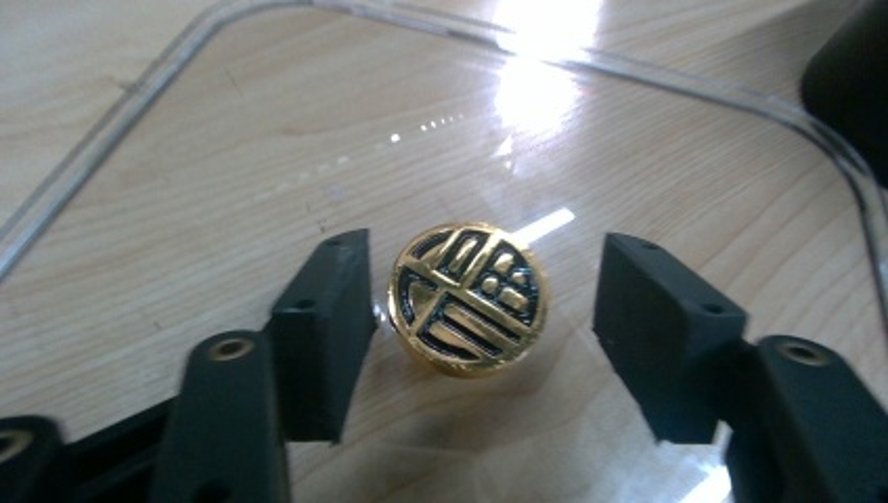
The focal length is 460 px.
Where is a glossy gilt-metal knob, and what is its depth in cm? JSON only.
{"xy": [468, 288], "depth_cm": 9.3}
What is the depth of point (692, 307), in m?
0.071
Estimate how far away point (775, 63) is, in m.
0.187
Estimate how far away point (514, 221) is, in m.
0.140
